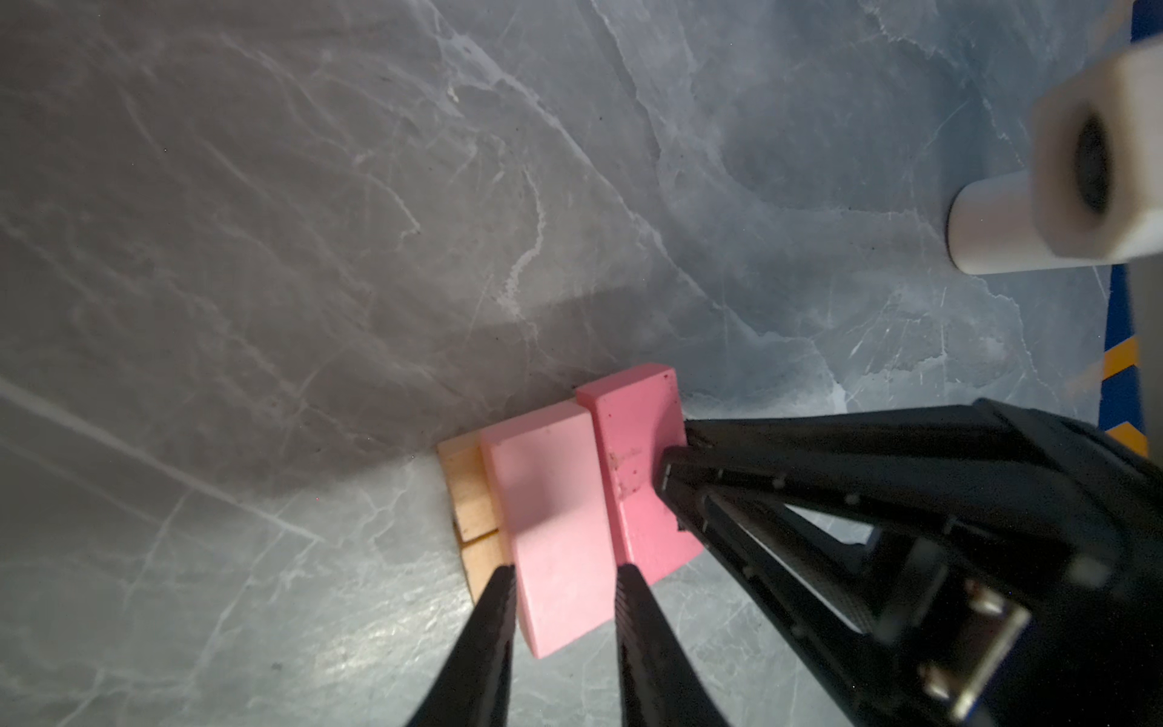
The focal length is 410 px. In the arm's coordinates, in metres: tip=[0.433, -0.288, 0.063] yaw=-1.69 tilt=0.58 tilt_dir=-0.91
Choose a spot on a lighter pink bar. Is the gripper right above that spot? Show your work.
Lighter pink bar: pixel (547, 491)
Going straight down, the gripper lands at: (536, 555)
Offset right in the image ≈ 0.003 m
Offset up in the image ≈ 0.016 m
Image right, in the arm's axes = (cos(yaw), sin(yaw)) = (cos(-1.69), sin(-1.69)) = (-0.119, -0.993)
Image up, in the arm's axes = (-sin(yaw), cos(yaw)) = (0.993, -0.119)
Move = offset right * image right + offset up * image up = 0.003 * (-0.119, -0.993) + 0.016 * (0.993, -0.119) = (0.016, -0.005) m
Target = tip + move = (0.433, -0.288) + (0.016, -0.005) = (0.449, -0.293) m
Distance to move = sqrt(0.016^2 + (-0.005)^2) = 0.017 m
Lined up (within 0.02 m)? 0.017 < 0.02, so yes
